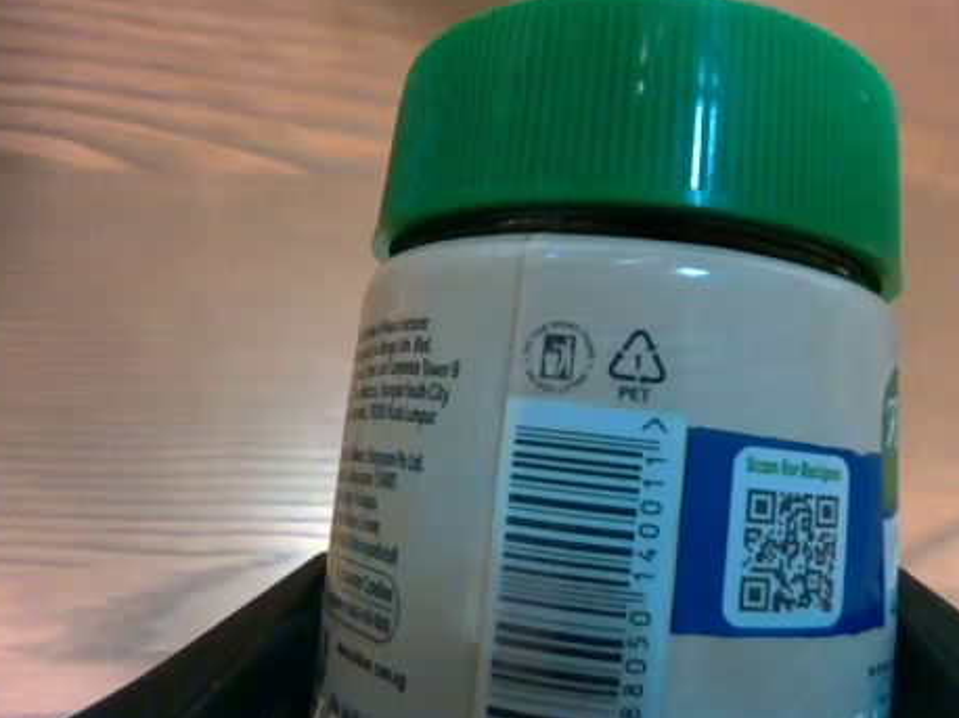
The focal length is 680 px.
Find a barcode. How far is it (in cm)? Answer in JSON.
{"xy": [587, 497], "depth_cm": 5.6}
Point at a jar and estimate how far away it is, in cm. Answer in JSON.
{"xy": [614, 536], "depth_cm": 5.6}
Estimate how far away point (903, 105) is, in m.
0.37
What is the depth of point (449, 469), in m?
0.06
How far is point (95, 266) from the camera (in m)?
0.30
